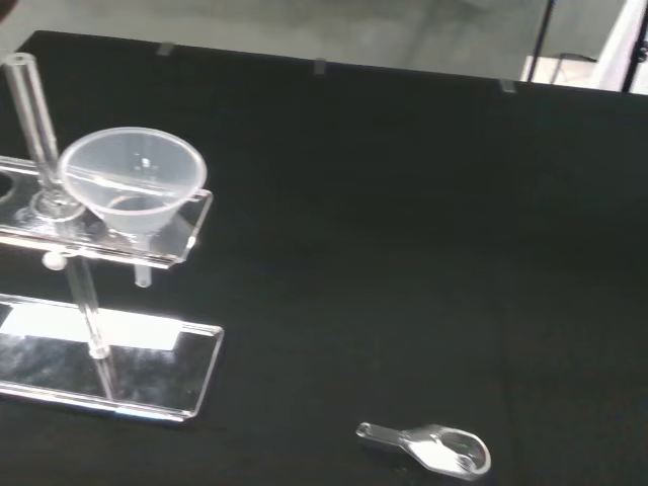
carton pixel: Not in frame.
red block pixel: Red block not found.
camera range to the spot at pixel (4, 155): 29.7 inches.
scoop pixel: (436, 451)
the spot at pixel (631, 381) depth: 22.9 inches.
